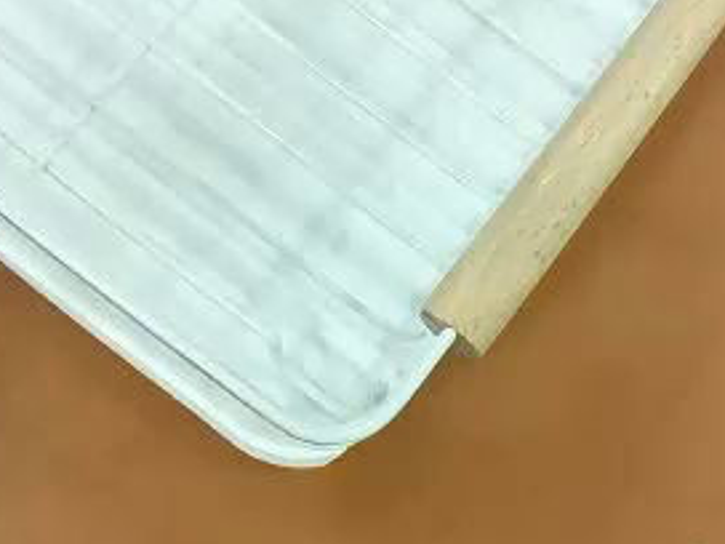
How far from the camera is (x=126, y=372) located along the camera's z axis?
303mm

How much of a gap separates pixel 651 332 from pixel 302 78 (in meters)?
0.148

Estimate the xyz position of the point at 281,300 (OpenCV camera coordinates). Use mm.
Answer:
(-26, 9, 306)

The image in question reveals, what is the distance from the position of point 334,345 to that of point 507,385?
0.060m

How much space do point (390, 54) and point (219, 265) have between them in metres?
0.092

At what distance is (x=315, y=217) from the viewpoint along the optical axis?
312 millimetres

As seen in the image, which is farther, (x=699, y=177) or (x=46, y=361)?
(x=699, y=177)

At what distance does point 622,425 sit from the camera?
31.8 cm

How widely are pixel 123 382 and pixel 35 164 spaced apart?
0.078 meters

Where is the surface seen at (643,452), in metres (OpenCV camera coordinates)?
(0.096, 0.061, 0.318)

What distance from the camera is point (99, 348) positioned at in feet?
0.993

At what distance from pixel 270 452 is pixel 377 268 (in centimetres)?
6.9

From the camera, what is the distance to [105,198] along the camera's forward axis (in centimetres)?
30.6

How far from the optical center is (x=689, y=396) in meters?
0.322

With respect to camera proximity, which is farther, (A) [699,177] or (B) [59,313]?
(A) [699,177]

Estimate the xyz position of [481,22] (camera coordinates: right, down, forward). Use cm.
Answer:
(4.0, -8.7, 32.7)

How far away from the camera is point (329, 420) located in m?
0.302

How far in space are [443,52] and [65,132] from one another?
13.0 cm

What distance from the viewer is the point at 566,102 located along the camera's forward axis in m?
0.331

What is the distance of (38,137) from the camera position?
0.308 meters
